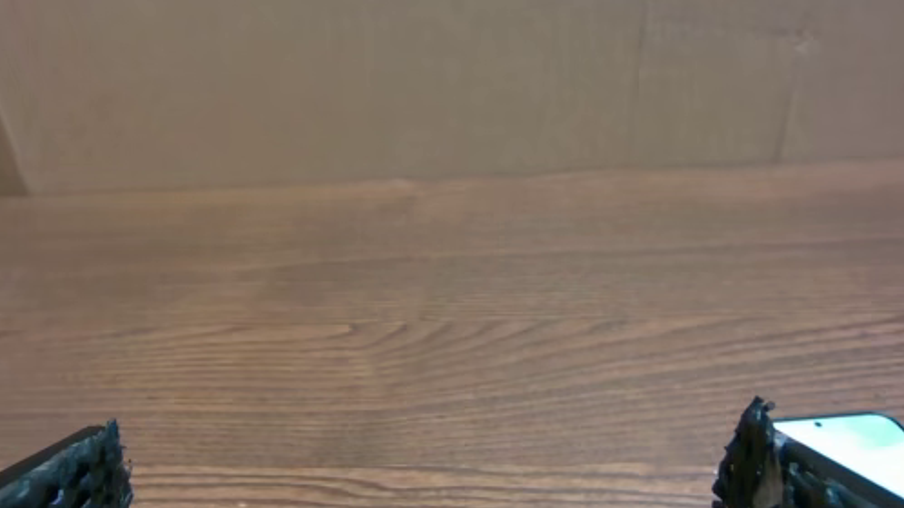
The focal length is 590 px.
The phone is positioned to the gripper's right.
